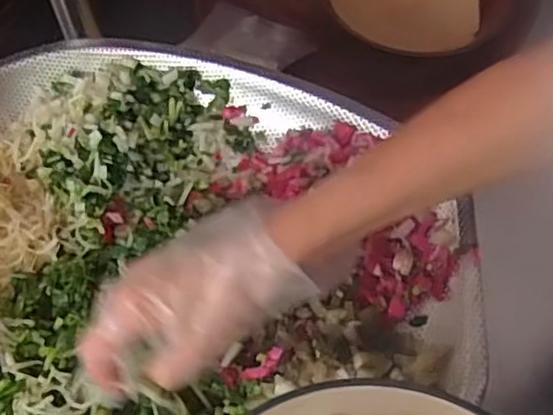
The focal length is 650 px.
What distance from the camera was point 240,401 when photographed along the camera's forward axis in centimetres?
44.4

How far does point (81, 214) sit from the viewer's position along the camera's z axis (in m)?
0.498

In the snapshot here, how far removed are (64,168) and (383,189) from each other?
269 mm

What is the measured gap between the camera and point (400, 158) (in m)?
0.367

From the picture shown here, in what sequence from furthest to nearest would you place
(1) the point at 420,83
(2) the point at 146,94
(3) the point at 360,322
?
(1) the point at 420,83, (2) the point at 146,94, (3) the point at 360,322

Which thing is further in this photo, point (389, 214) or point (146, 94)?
point (146, 94)

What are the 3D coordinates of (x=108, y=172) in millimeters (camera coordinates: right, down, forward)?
(-132, -27, 506)

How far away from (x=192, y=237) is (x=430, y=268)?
170 millimetres

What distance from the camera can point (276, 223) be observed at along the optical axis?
368 millimetres

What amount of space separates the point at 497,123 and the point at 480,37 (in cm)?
32.9

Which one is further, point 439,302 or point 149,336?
point 439,302

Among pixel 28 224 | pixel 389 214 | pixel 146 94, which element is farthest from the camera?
pixel 146 94

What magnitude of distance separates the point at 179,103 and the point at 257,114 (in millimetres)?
64

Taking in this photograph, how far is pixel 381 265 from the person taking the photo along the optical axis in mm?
461

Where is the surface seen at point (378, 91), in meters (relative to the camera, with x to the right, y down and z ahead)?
(0.106, -0.121, 0.693)

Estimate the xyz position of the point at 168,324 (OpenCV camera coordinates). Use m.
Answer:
(-0.063, 0.068, 0.377)

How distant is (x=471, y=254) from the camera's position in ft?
1.451

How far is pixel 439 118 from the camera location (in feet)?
1.199

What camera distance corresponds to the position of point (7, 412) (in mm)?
439

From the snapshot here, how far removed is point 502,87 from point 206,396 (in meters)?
0.272

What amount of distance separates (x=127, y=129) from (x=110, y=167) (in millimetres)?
35

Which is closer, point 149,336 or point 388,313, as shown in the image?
point 149,336

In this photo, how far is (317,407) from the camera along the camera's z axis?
317mm
